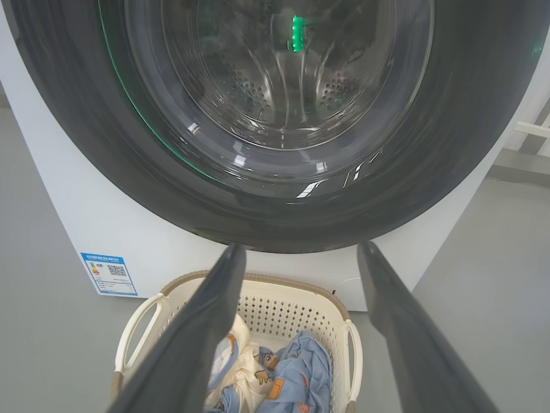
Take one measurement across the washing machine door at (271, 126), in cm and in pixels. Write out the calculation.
Physical size ≈ 45.3 cm
Edge pixels: (61, 126), (506, 126)
Size in pixels = 506 − 61 = 445 px
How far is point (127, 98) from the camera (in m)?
0.291
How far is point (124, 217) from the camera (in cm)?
39.3
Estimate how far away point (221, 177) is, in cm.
34.8
